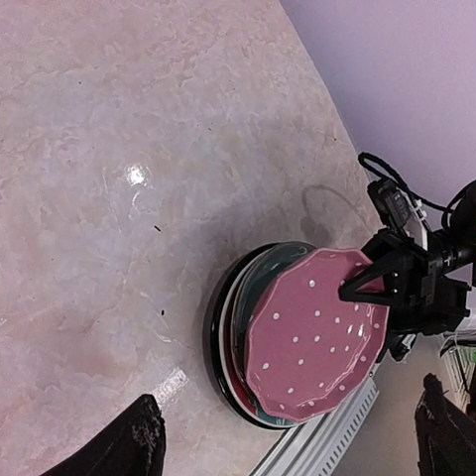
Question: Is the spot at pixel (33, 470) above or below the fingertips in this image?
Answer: below

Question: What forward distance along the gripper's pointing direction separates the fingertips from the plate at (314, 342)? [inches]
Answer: around 8.5 in

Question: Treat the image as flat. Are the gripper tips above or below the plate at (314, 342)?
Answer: below

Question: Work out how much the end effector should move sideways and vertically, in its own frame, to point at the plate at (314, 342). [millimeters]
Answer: right by 33 mm / down by 173 mm

